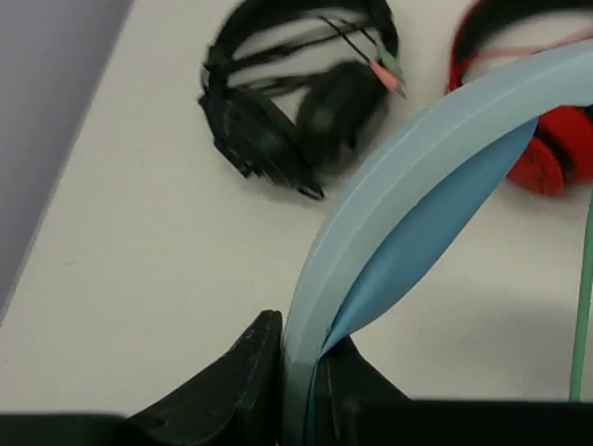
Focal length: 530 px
The distance between the camera and pixel 35,248 comes out to 515 mm.
Pixel 222,58 sits 462 mm from the camera.
Depth comparison of pixel 221,133 and pixel 42,2: the farther is pixel 42,2.
Looking through the camera, pixel 7,194 is about 533 mm away.
The distance between the camera and pixel 498,302 comes out to 357 mm.
In this image, the depth of pixel 313,94 is roughly 379 mm.
